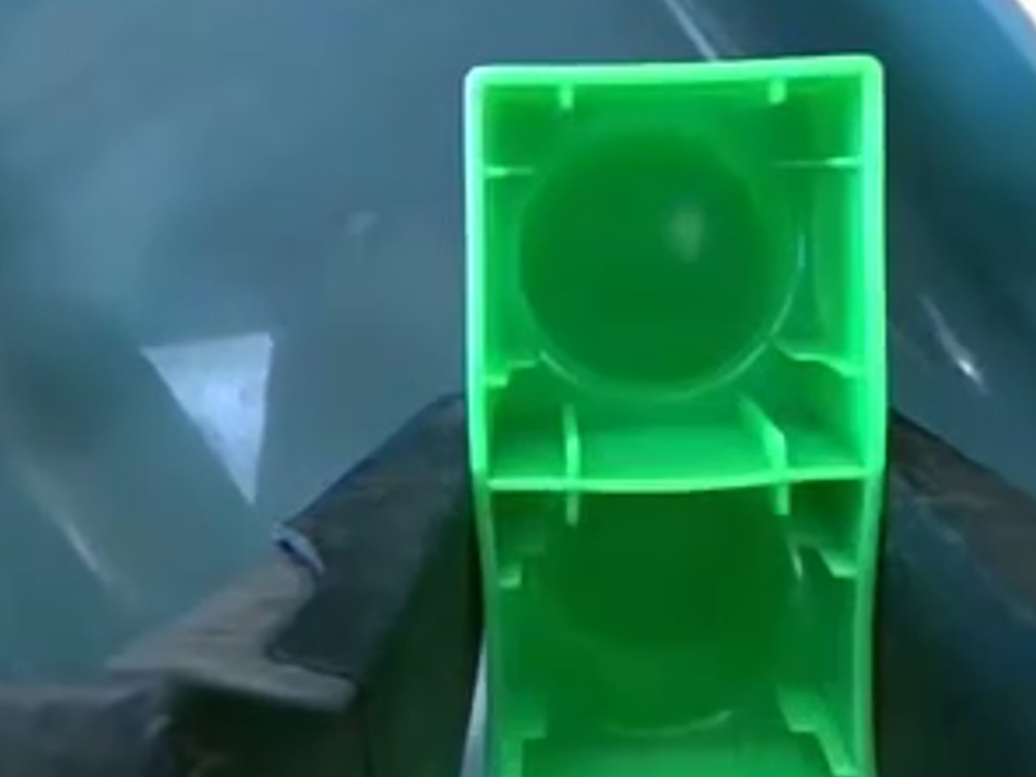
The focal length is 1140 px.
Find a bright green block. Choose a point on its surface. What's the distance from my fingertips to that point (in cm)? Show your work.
Where the fingertips would meet: pixel (663, 457), depth ~ 11.0 cm
Bright green block: pixel (715, 670), depth ~ 9.7 cm
Forward = object depth - fingertip depth = 9.7 - 11.0 = -1.3 cm
Right of the fingertips ~ 0.3 cm
Down from the fingertips ~ 1.6 cm
Total distance = sqrt(forward**2 + right**2 + down**2) = sqrt((-1.3)**2 + 0.3**2 + 1.6**2) = 2.1 cm
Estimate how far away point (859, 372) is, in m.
0.09
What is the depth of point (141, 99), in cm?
15.7
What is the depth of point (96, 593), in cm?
15.4
